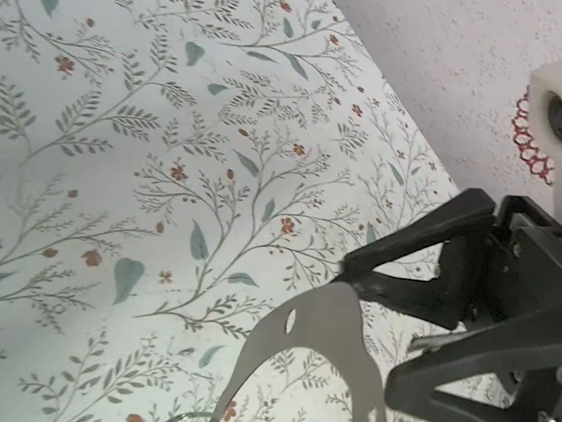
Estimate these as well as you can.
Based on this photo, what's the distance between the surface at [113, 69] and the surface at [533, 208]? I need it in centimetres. 37
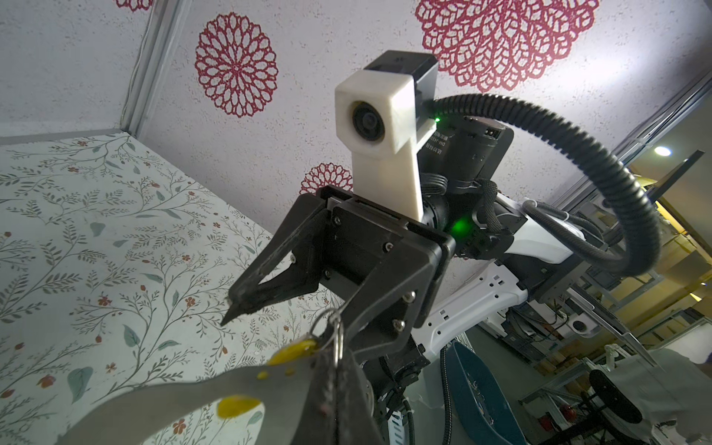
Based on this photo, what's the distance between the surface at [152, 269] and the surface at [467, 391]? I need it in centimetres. 73
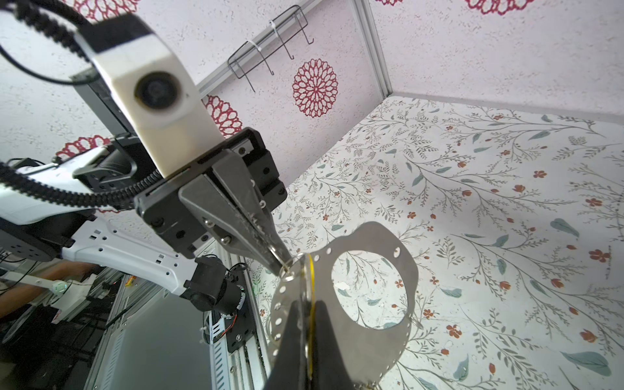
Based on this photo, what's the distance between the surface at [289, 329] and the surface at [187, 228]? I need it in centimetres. 12
